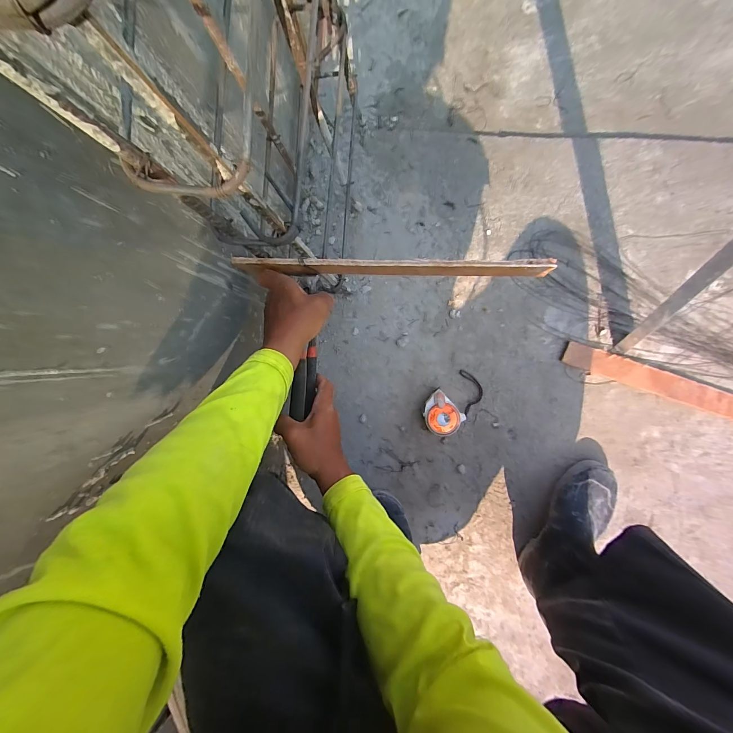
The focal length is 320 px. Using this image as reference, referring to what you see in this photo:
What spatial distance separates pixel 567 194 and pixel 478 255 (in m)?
0.181

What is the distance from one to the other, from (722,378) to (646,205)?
320mm

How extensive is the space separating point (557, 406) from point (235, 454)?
0.553m

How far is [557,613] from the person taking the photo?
1.347 feet

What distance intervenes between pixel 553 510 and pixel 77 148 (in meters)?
0.729

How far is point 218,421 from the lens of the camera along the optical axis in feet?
0.845

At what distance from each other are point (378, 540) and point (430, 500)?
1.027 feet

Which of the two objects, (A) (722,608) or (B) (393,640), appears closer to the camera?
(B) (393,640)

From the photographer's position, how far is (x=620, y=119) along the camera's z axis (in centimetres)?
57.0

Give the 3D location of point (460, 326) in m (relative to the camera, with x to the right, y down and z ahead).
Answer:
(0.177, -0.075, 0.594)

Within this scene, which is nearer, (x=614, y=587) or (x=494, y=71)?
(x=614, y=587)

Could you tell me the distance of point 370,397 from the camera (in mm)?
626

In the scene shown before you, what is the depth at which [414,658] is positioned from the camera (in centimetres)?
25.8

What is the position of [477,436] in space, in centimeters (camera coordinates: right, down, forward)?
(20.8, 13.1, 59.4)

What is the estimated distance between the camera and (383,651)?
27.3cm

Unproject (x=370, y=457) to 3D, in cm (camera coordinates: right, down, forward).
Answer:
(0.7, 18.1, 62.7)

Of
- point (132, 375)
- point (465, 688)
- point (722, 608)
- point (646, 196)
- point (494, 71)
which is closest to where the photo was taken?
point (465, 688)

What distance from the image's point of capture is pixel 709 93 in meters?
0.561

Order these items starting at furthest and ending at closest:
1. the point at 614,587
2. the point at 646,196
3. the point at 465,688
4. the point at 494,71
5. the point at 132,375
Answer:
the point at 494,71 > the point at 646,196 > the point at 614,587 > the point at 132,375 > the point at 465,688

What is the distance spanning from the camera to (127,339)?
26.1 cm

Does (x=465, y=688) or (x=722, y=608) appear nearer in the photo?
(x=465, y=688)

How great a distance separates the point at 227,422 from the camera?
26.1 centimetres

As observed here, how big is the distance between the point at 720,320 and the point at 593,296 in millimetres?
202
